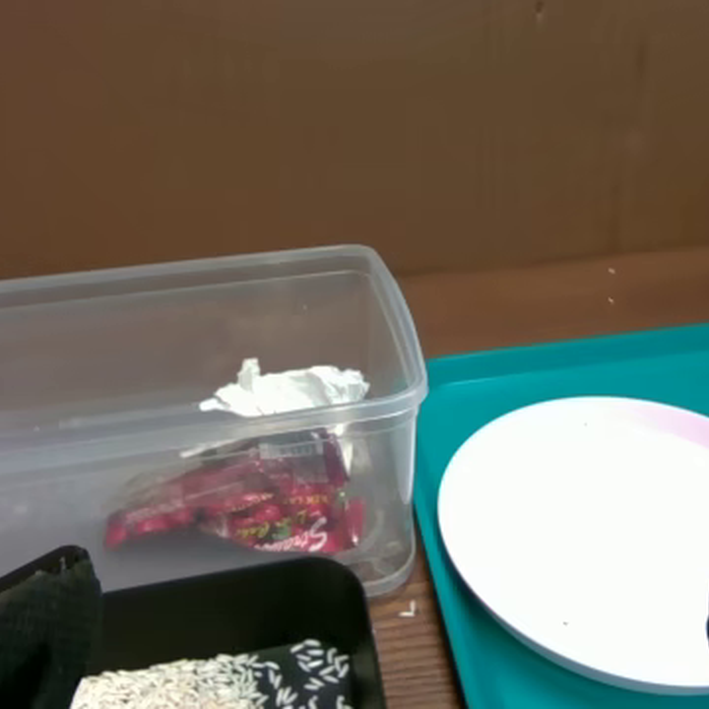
the larger white plate at column 609, row 493 distance along gripper axis - 0.201 meters.
the larger white plate at column 609, row 493 L/R - Right.
